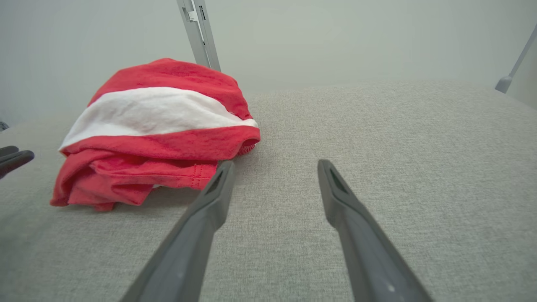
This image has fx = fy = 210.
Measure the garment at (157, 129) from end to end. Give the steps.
Actual size ≈ 17.8 cm
Endpoints: (61, 153), (247, 108)
Size in pixels = √((247 - 61)² + (153 - 108)²) = 191 px
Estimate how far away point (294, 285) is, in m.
0.14
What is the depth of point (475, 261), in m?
0.14
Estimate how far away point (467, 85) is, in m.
0.34
